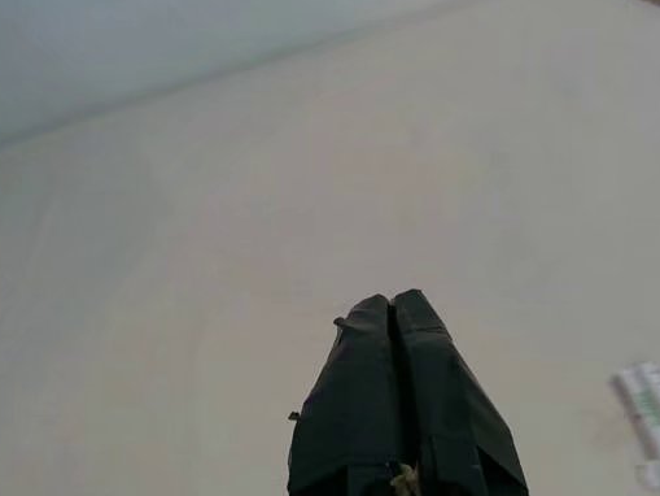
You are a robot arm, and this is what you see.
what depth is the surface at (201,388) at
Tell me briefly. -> Close to 45.5 centimeters.
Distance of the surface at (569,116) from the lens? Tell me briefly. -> Roughly 57.3 centimeters from the viewpoint.
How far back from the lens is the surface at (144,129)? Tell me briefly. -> That's 84.1 centimeters.
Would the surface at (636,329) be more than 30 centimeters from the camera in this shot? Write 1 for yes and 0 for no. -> 1
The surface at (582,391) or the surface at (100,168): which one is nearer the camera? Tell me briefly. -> Going with the surface at (582,391).
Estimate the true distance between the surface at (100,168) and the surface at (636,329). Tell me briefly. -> Approximately 73.1 centimeters.
